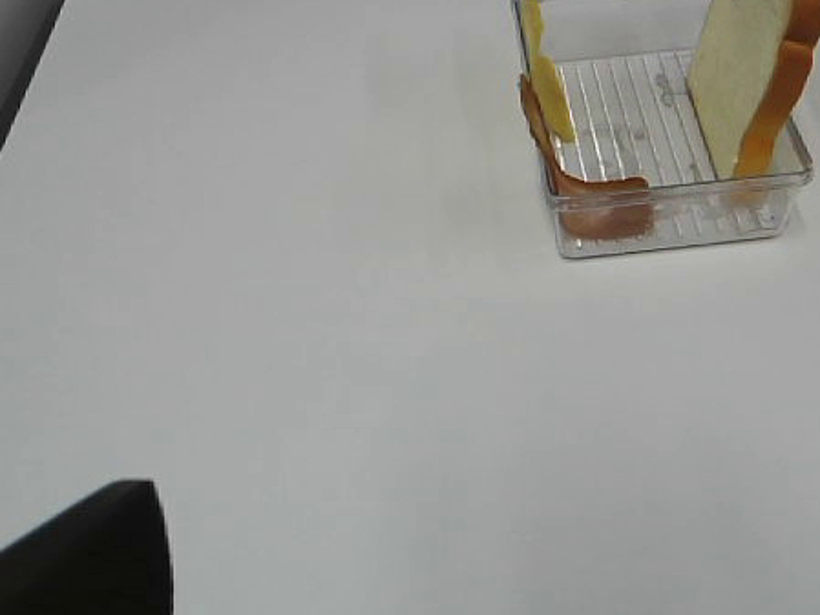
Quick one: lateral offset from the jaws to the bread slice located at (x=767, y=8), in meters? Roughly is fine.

About 0.13 meters to the right, I think.

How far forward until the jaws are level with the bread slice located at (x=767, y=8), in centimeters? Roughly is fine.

36 centimeters from the fingertips.

